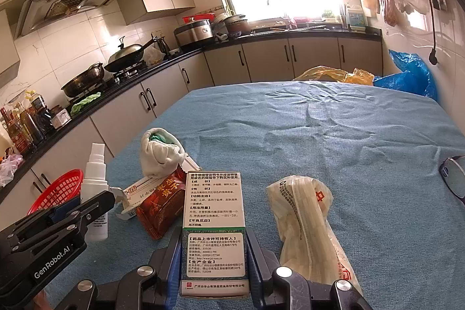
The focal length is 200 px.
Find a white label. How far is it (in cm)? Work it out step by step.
Pixel: (214, 255)
Opposite edges: (187, 254), (244, 254)
Size in pixels = 244 − 187 = 57 px
True size ≈ 2.9 cm
Distance from the camera = focal length × true size / size in pixels = 200 × 2.9 / 57 = 10.2 cm
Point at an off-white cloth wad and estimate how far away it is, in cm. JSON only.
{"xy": [161, 158], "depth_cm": 22.8}
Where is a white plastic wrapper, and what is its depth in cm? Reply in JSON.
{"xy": [300, 201], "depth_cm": 13.9}
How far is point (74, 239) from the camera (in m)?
0.11
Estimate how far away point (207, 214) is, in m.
0.11
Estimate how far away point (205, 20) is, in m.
1.33
